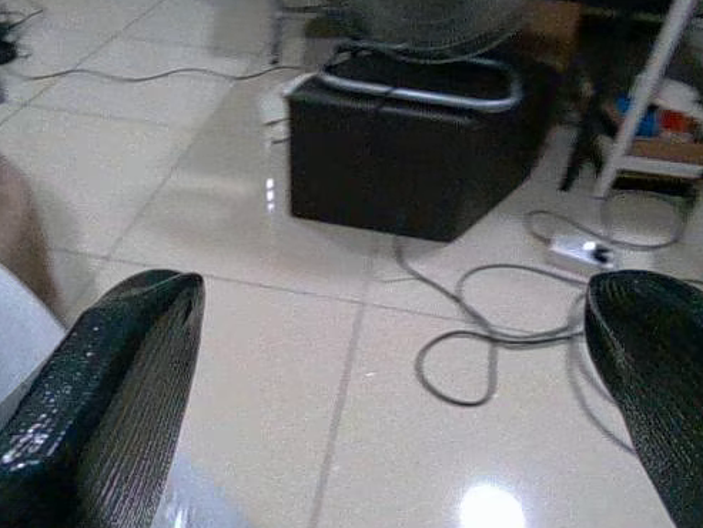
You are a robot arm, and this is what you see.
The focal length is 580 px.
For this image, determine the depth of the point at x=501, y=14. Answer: 38.9 inches
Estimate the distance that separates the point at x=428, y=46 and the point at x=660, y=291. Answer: 42.0 inches
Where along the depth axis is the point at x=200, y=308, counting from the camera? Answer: 4.1 inches
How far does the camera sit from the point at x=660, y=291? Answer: 3.4 inches
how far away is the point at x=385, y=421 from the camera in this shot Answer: 37.7 inches
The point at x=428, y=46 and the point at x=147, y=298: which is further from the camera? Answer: the point at x=428, y=46
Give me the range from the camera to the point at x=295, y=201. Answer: 50.2 inches
